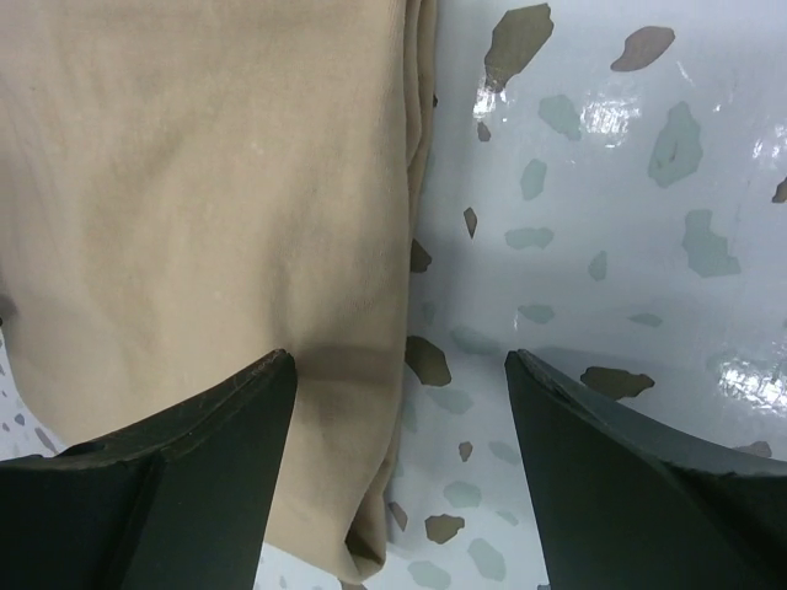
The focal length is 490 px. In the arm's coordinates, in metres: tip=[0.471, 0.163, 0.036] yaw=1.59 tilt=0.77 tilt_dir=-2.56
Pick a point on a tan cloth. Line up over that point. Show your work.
Tan cloth: pixel (212, 159)
Where the gripper would land: (400, 359)
Gap right in the picture ≈ -0.070 m
Gap up in the picture ≈ 0.061 m
Picture right, in the arm's axes = (cos(yaw), sin(yaw)) = (cos(1.59), sin(1.59)) = (-0.019, 1.000)
Picture up, in the arm's axes = (-sin(yaw), cos(yaw)) = (-1.000, -0.019)
Move = gap right × picture right + gap up × picture up = -0.070 × (-0.019, 1.000) + 0.061 × (-1.000, -0.019) = (-0.060, -0.071) m
Goal = tip + move = (0.471, 0.163) + (-0.060, -0.071) = (0.411, 0.092) m
Distance to move = √((-0.060)² + (-0.071)²) = 0.093 m
Lined up to begin with (within 0.02 m)? 0.093 ≥ 0.02, so no
